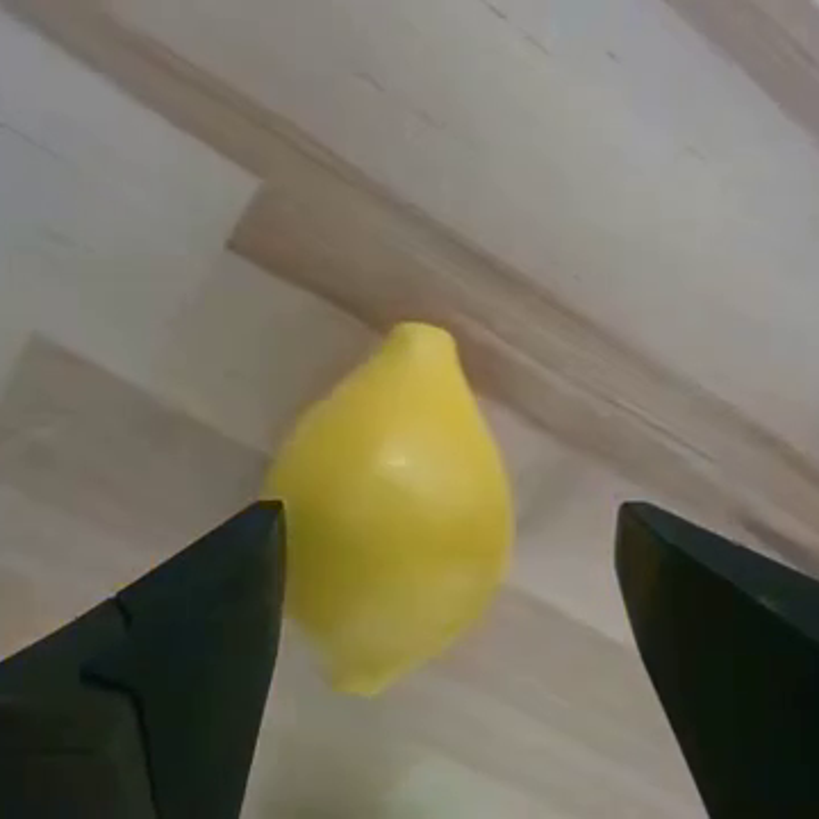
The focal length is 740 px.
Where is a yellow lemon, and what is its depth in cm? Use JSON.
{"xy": [387, 506], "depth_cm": 12.9}
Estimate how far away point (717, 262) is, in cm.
15.5
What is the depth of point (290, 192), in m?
0.134
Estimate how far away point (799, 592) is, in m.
0.078
